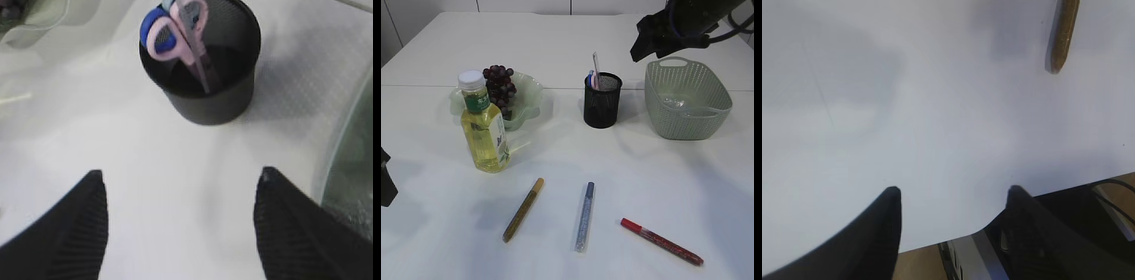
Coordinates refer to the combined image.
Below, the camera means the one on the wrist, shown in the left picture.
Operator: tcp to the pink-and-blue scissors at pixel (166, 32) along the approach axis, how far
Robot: About 14.9 cm.
